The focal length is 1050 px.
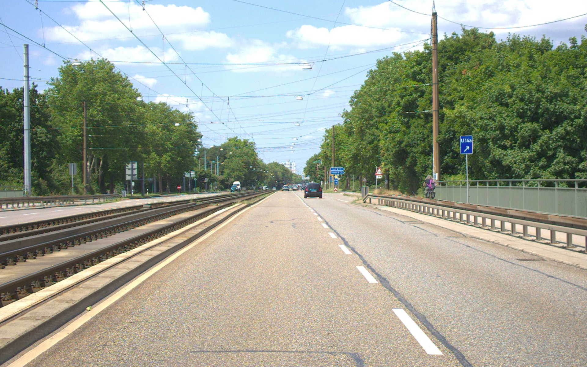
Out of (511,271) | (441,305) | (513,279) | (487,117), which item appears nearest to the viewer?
(441,305)

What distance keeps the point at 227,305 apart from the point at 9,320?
2960mm

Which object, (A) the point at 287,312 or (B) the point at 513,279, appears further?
(B) the point at 513,279

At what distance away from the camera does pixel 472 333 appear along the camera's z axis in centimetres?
1010

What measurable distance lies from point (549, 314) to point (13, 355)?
6013 millimetres

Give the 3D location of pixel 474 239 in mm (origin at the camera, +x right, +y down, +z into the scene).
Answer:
(4574, 1474, 26130)

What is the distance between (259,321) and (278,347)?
1.55 meters

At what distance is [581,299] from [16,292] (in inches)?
272

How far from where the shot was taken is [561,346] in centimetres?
934

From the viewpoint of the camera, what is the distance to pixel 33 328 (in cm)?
944

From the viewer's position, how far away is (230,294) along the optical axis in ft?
43.7

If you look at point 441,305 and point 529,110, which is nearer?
point 441,305

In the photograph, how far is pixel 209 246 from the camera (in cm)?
2252

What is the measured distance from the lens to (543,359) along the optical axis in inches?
339

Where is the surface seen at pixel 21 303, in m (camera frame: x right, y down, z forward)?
(-3.08, 1.40, 11.95)

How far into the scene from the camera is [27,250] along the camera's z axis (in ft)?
69.9

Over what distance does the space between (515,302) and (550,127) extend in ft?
133

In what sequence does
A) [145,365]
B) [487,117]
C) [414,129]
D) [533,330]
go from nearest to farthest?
[145,365] < [533,330] < [487,117] < [414,129]

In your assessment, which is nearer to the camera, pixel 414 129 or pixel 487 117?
pixel 487 117

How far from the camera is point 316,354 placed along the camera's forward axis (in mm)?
8893

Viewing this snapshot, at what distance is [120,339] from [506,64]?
54.5m

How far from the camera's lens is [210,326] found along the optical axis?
10562 millimetres

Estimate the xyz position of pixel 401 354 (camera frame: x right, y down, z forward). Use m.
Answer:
(0.93, 1.46, 8.86)
